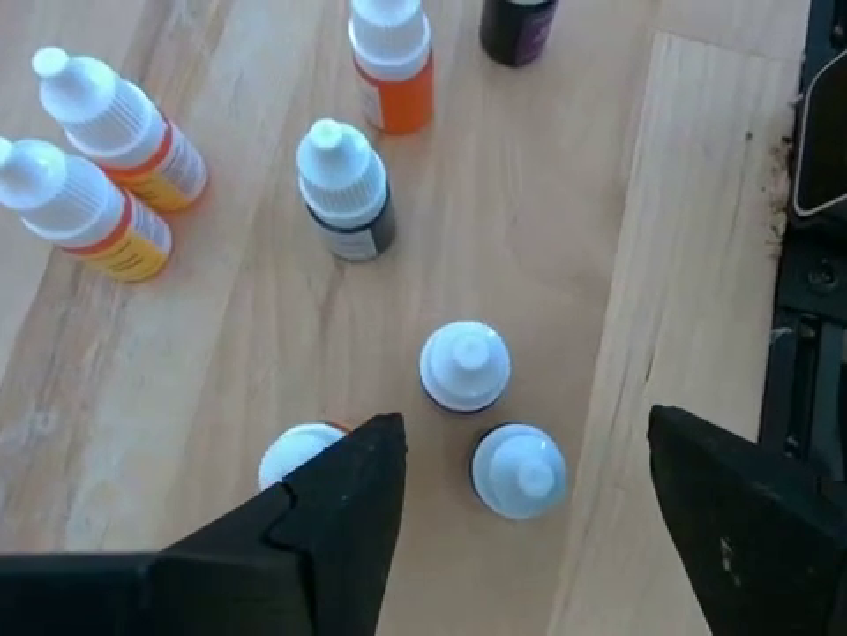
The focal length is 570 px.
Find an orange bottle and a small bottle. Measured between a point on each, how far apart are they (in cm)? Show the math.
Orange bottle: pixel (389, 25), depth: about 11.7 cm
Small bottle: pixel (122, 133), depth: about 11.6 cm
Offset across the image: about 5.9 cm
Depth offset = 11.7 - 11.6 = 0.1 cm
Total distance = sqrt(offset across the image^2 + depth offset^2) = sqrt(5.9^2 + 0.1^2) = 5.9 cm
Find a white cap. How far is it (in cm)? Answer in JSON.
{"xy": [463, 359], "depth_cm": 9.9}
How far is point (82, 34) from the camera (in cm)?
15.6
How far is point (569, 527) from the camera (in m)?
0.142
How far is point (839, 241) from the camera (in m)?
0.148
